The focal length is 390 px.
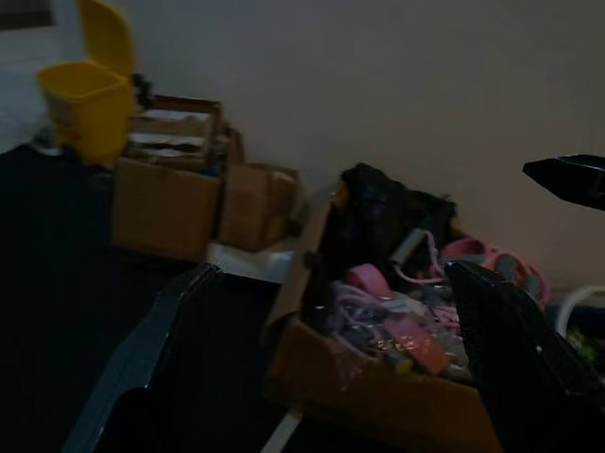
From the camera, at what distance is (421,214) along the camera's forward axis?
0.864 metres

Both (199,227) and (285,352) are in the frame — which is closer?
(285,352)

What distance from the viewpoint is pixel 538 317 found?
0.256 ft

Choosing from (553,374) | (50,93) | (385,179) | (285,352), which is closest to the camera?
(553,374)

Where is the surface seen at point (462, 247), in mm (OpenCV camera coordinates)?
(336, 48, 822)

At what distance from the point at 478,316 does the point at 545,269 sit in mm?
971

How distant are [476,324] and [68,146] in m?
1.401

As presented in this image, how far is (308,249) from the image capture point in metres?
0.762

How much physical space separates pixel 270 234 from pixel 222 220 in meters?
0.127

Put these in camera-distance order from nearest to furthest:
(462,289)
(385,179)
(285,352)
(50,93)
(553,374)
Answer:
1. (553,374)
2. (462,289)
3. (285,352)
4. (385,179)
5. (50,93)

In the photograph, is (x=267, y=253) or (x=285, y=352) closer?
(x=285, y=352)

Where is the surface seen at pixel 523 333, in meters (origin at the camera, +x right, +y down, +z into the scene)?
(0.043, 0.021, 0.076)

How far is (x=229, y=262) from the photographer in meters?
0.980

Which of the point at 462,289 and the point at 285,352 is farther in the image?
the point at 285,352

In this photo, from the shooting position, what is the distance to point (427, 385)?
2.092ft

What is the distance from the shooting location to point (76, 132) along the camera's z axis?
1.151m

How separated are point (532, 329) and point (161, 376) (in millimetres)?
71

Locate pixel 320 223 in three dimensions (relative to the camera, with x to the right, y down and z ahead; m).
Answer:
(0.033, -0.005, 0.831)

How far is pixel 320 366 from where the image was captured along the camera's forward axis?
65.8 cm

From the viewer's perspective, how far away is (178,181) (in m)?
0.919

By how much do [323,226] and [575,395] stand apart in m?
0.762

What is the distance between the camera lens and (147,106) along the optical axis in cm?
99.5

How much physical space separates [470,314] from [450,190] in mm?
876
